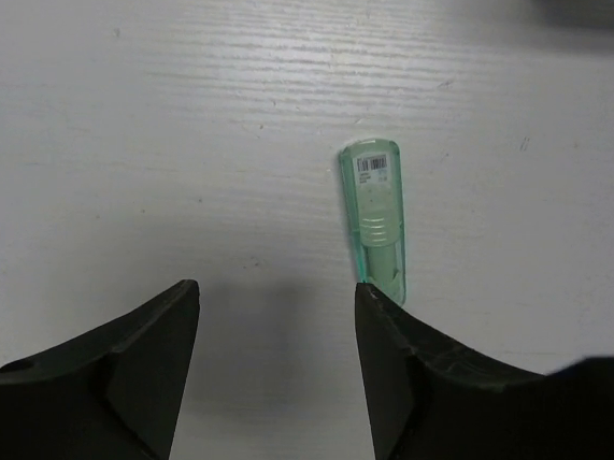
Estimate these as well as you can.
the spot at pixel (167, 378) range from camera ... 11.0 cm.
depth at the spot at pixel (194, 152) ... 19.8 cm.
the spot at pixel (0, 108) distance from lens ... 18.8 cm.
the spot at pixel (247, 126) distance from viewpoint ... 19.8 cm.
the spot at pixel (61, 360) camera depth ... 7.6 cm.
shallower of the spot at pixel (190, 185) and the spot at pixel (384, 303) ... The spot at pixel (384, 303).
